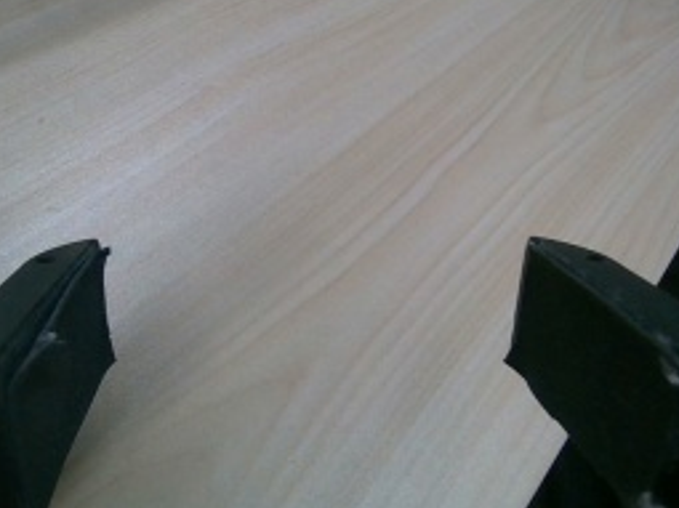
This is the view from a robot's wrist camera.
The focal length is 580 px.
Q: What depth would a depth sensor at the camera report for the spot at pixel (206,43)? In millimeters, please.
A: 167mm
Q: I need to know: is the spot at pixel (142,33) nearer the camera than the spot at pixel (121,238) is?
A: no
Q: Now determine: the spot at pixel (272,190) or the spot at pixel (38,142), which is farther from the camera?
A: the spot at pixel (272,190)
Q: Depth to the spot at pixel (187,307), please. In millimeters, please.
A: 140mm
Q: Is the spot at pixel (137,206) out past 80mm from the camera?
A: yes
